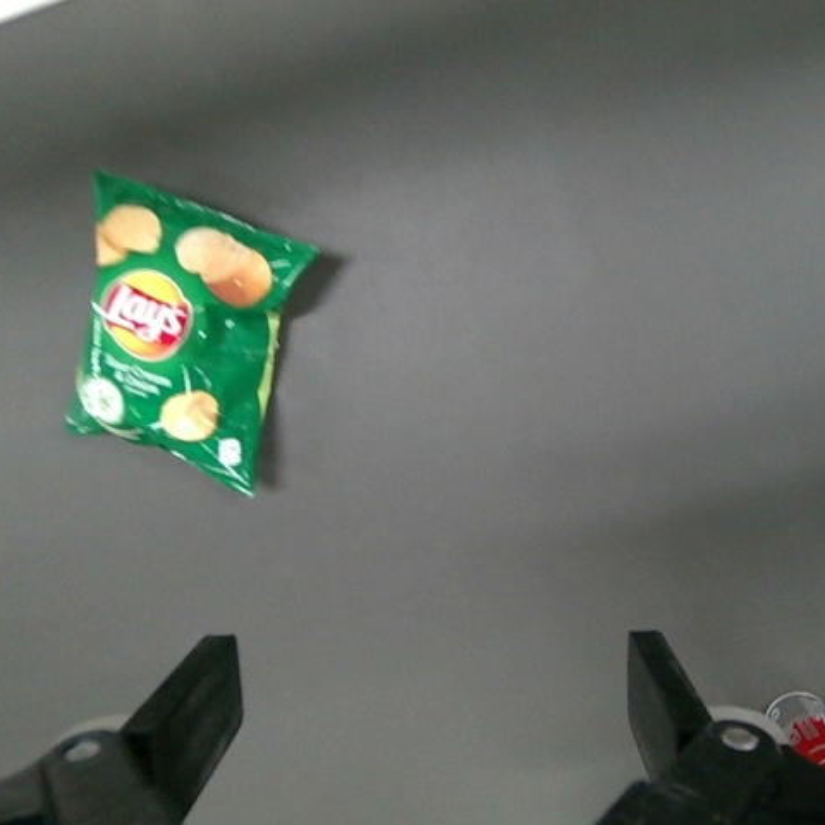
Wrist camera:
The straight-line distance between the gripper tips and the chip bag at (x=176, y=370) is 38 centimetres.
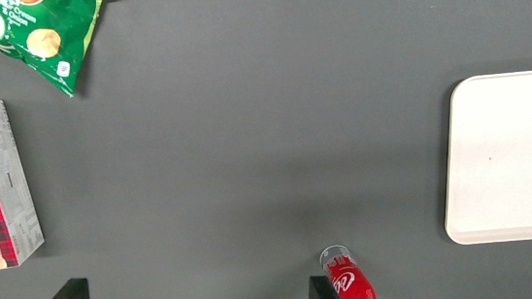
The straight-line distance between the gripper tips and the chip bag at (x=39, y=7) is 44 centimetres.
